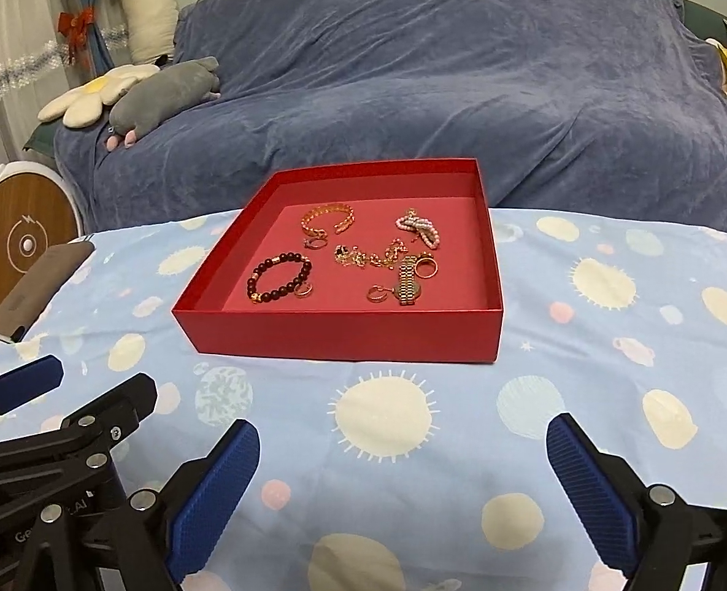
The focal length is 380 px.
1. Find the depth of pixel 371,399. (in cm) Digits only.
24.2
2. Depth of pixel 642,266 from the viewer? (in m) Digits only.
0.297
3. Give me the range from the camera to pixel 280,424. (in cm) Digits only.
23.7
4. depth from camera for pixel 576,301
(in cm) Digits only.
27.7
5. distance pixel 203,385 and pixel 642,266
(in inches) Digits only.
16.1
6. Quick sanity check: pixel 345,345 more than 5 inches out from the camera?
Yes.
